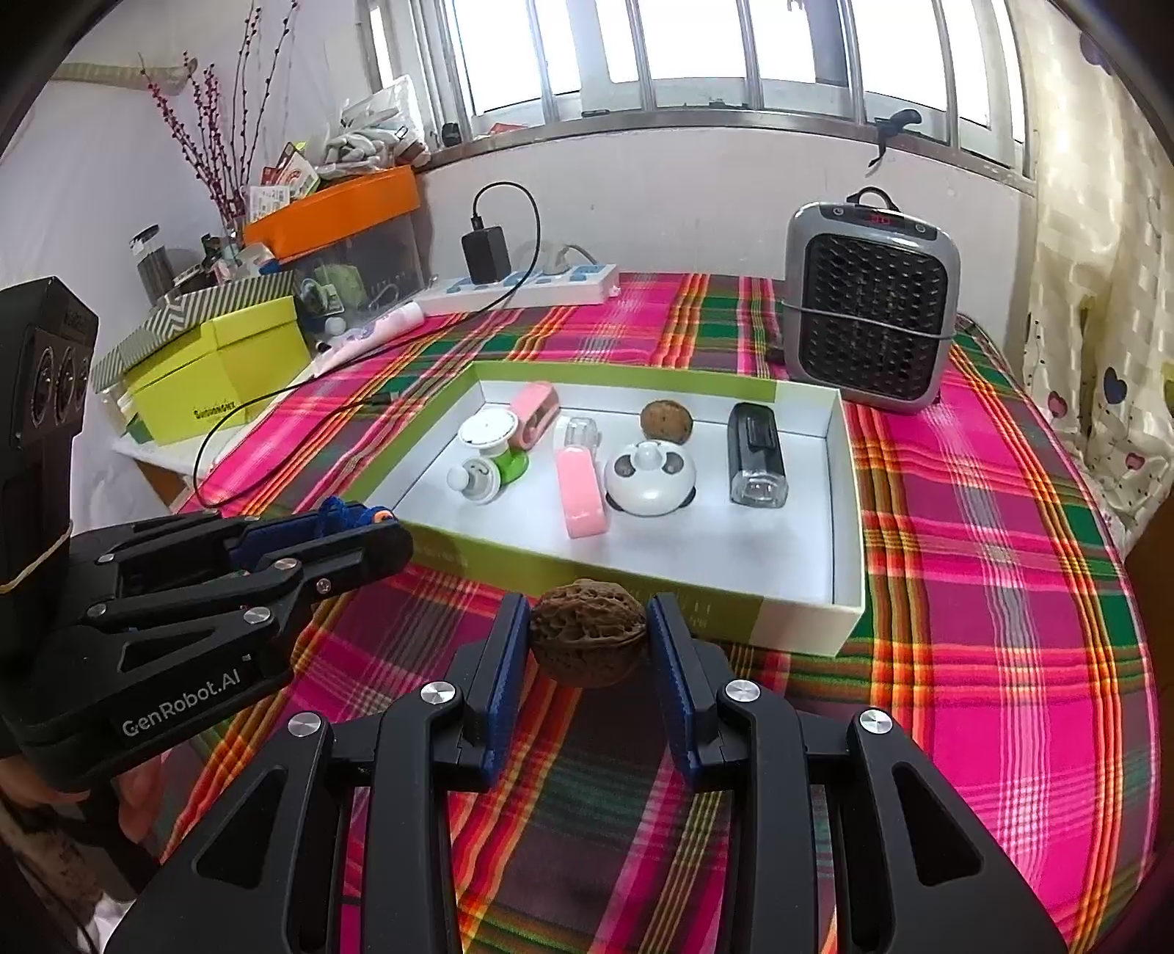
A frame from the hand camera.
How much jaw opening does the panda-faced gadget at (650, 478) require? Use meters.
Around 0.046 m.

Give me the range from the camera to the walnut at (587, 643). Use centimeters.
Around 10.5 cm.

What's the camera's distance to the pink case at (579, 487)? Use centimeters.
Around 20.9 cm.

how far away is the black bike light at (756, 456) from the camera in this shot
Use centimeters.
Around 21.1 cm.

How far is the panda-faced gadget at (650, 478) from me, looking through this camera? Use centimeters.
Around 21.5 cm.

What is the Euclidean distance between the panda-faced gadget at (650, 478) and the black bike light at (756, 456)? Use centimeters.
Around 5.4 cm.

